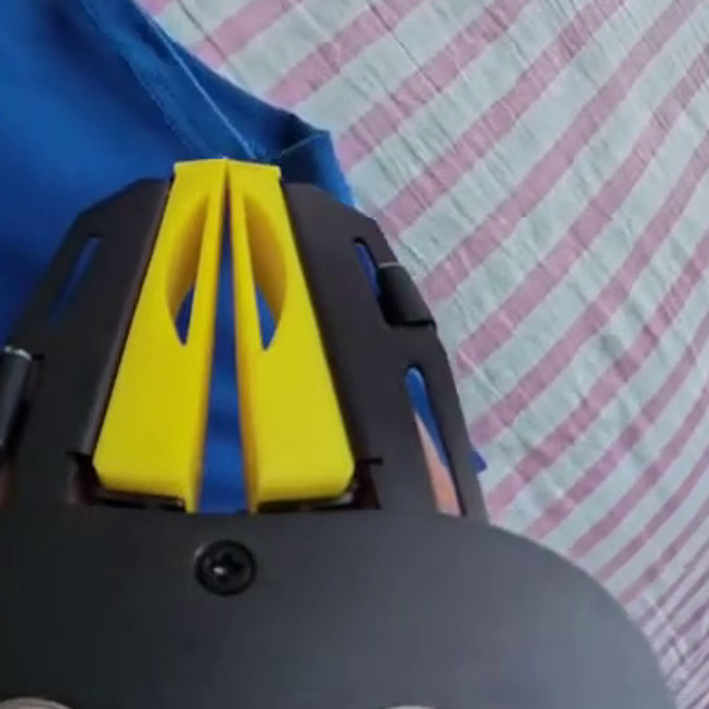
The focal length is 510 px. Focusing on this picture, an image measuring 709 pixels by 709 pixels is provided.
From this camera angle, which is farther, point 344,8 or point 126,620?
point 344,8

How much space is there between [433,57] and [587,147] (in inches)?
3.54

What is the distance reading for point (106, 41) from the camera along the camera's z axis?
5.87 inches

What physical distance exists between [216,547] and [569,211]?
8.87 inches

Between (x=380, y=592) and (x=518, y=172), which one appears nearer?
(x=380, y=592)

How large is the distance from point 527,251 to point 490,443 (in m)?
0.09

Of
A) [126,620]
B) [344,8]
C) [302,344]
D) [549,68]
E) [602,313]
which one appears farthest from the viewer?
[602,313]

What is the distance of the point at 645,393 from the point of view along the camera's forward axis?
0.26 metres

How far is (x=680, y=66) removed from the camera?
0.765 ft

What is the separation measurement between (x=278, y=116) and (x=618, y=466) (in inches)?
9.70

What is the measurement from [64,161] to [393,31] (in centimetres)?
14.9

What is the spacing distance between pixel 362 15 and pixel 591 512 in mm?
272

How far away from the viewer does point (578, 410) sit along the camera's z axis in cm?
25.2

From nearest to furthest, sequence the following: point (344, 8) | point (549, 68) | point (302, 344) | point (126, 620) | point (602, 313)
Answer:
point (126, 620), point (302, 344), point (344, 8), point (549, 68), point (602, 313)

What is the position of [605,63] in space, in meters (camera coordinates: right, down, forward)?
(0.136, -0.132, 0.219)

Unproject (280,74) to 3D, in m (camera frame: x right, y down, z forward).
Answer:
(-0.027, -0.110, 0.180)

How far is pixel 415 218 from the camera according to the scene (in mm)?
211

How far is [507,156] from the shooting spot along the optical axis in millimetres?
215

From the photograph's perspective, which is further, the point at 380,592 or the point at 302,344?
the point at 302,344

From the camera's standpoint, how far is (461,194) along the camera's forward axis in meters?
0.21

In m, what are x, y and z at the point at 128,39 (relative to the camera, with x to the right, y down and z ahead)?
(-0.083, -0.115, 0.150)

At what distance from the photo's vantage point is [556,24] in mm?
207

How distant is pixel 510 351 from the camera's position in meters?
0.24
